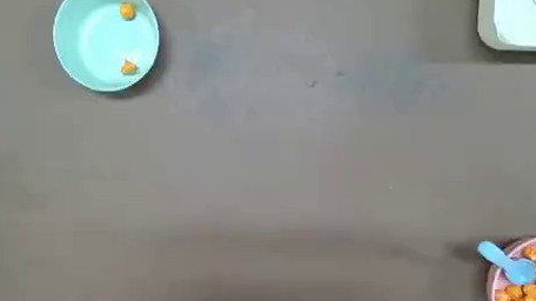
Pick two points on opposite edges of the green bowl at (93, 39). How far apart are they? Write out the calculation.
True size ≈ 11.8 cm
Opposite edges: (53, 35), (159, 35)
Size in pixels = 159 - 53 = 106 px
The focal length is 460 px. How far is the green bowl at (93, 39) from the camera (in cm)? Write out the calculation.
Depth = focal length * true size / size in pixels = 460 * 11.8 / 106 = 51.2 cm
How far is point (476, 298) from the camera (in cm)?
58.3
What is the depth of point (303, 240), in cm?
57.6
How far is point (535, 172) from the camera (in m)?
0.56
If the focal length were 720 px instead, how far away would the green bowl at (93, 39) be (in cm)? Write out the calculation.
Depth = focal length * true size / size in pixels = 720 * 11.8 / 106 = 80.2 cm
